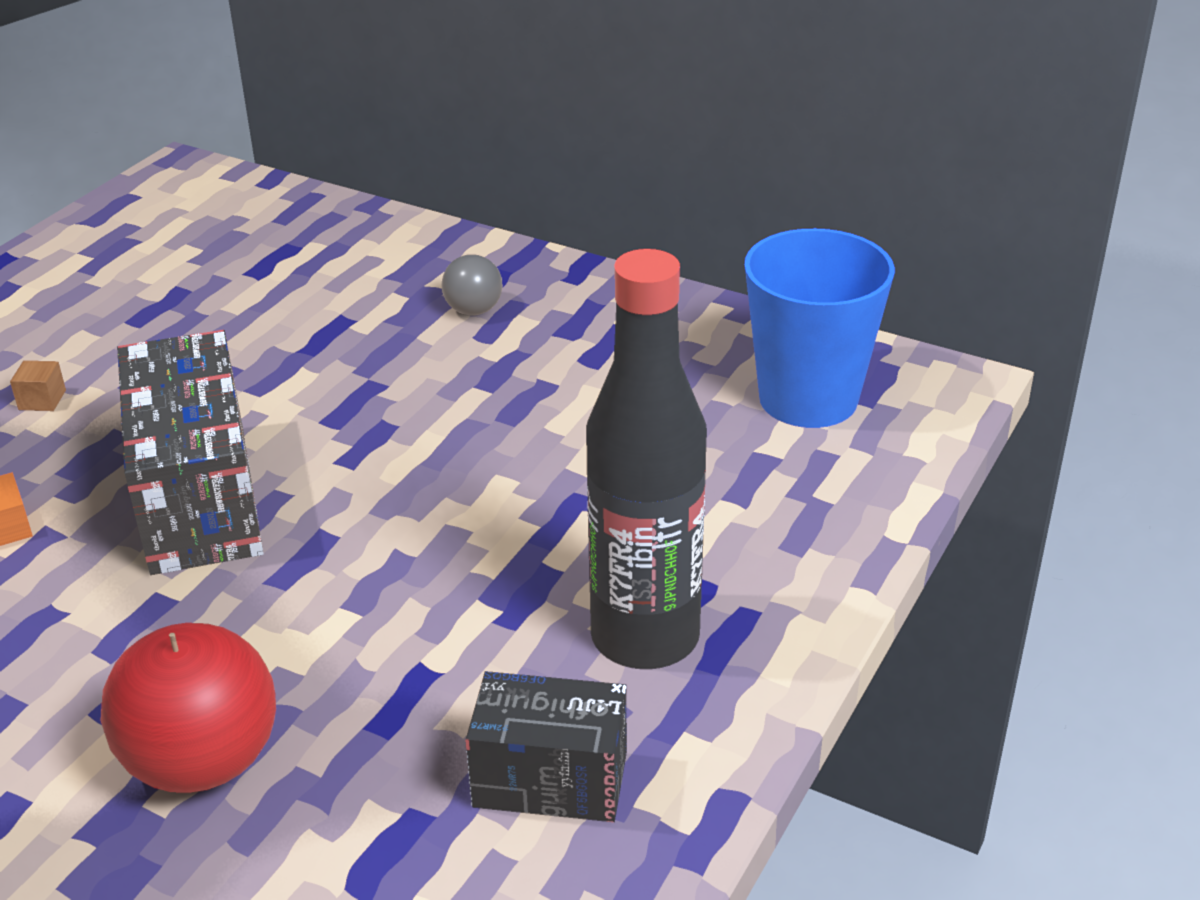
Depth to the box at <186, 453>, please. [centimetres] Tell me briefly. I'd estimate 87.7 centimeters.
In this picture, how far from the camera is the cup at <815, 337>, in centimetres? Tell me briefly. About 96.1 centimeters from the camera.
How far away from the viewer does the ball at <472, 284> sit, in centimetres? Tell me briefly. Maybe 109.7 centimeters.
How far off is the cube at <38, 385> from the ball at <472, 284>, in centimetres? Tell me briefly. I get 29.3 centimeters.
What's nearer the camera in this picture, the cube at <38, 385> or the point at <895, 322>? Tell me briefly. The cube at <38, 385> is nearer the lens.
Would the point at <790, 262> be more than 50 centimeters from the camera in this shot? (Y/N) Y
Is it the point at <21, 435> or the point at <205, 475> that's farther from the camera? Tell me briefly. The point at <21, 435> sits farther back.
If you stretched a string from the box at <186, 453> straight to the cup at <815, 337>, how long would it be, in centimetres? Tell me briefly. They're about 37.5 centimeters apart.
